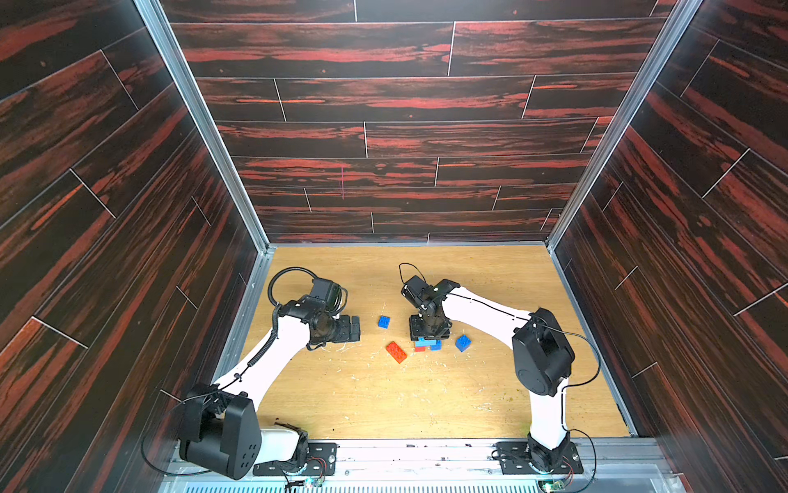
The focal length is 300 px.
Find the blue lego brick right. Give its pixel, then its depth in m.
(462, 343), 0.917 m
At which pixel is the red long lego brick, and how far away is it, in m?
(395, 350), 0.922 m
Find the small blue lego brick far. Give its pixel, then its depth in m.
(383, 322), 0.980 m
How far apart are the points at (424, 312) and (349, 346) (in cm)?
36.3
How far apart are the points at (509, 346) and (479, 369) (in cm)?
40.0
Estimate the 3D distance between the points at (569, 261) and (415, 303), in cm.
73.8
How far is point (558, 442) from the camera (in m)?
0.64
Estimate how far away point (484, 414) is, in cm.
82.6
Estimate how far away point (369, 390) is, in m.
0.86
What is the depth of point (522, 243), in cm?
125.4
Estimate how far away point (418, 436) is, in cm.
79.0
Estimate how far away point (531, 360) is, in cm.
49.3
